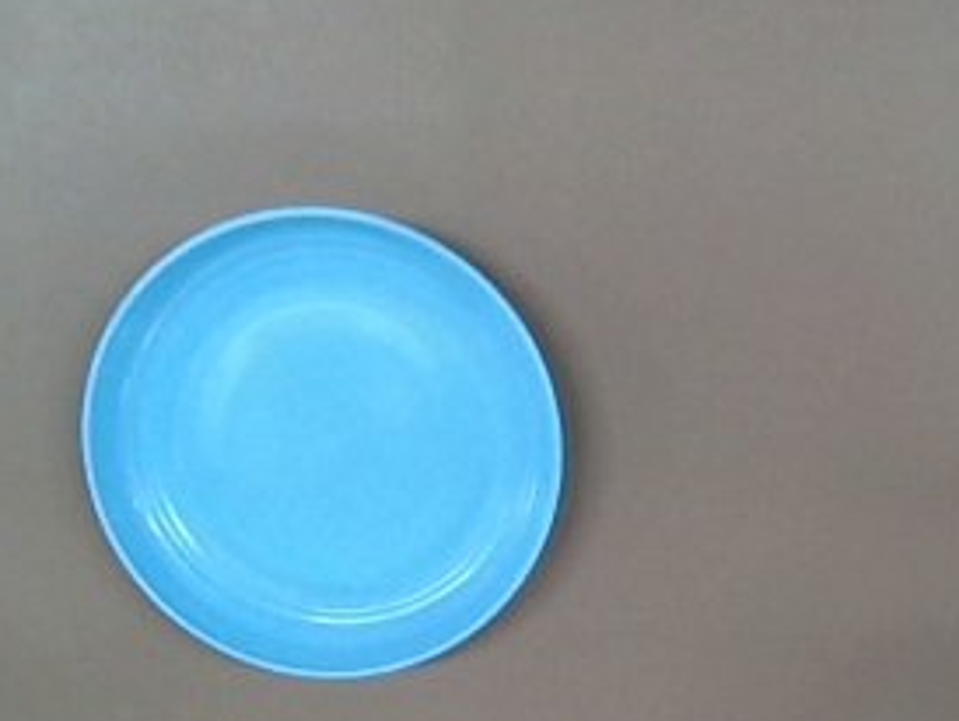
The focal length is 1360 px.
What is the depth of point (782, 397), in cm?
58.9
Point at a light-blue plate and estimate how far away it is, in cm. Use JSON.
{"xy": [323, 411], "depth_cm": 58.1}
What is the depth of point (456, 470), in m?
0.587
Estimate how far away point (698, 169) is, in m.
0.567
